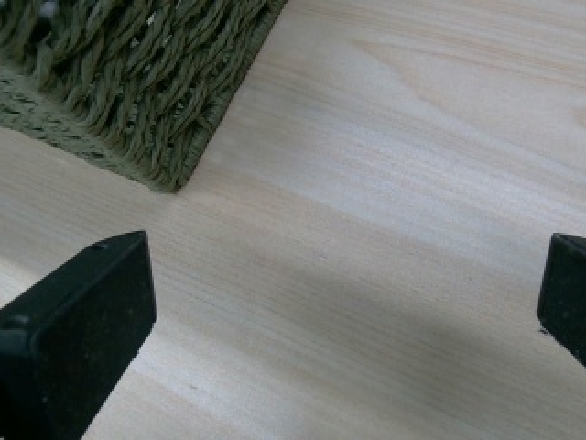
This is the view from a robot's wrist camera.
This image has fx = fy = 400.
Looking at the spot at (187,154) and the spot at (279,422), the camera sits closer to the spot at (279,422).
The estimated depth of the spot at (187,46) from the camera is 12.9 cm.
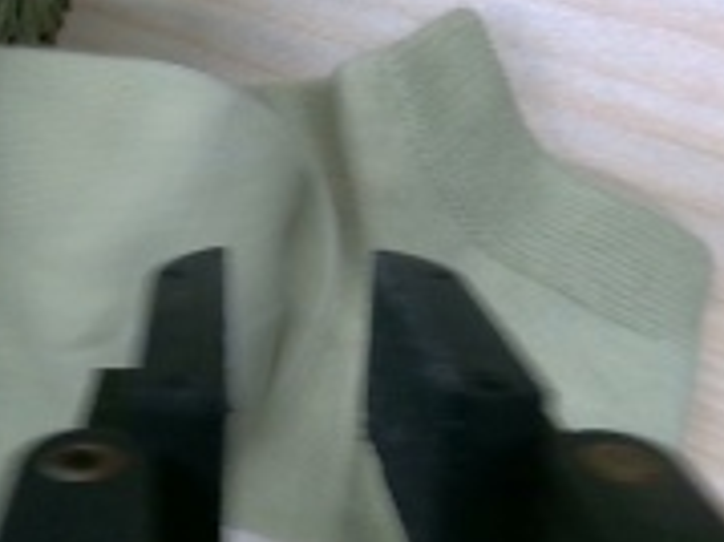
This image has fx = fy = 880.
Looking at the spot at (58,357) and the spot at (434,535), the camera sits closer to the spot at (434,535).
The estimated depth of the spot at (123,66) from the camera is 12.4 cm.
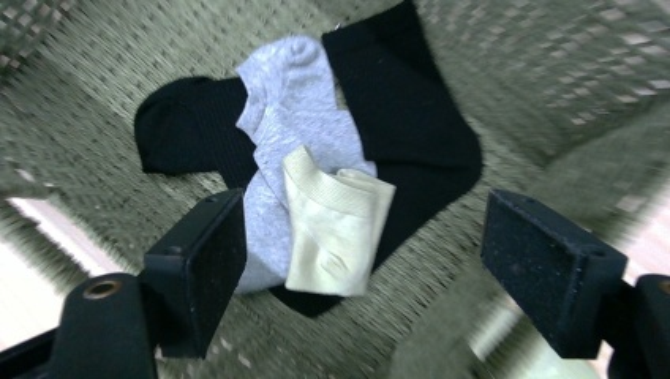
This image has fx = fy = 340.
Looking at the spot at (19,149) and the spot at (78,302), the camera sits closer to the spot at (78,302).
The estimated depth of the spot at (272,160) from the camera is 23.1 cm.
